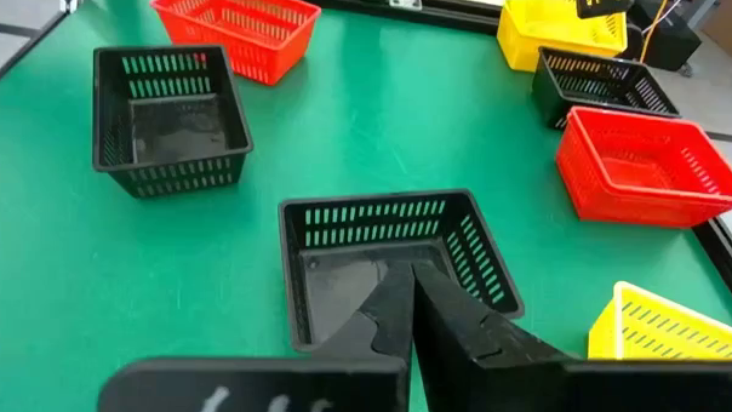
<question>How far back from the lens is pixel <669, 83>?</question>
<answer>226.4 cm</answer>
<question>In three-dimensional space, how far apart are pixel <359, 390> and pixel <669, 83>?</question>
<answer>295.0 cm</answer>
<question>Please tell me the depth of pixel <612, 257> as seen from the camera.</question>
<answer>36.1 cm</answer>
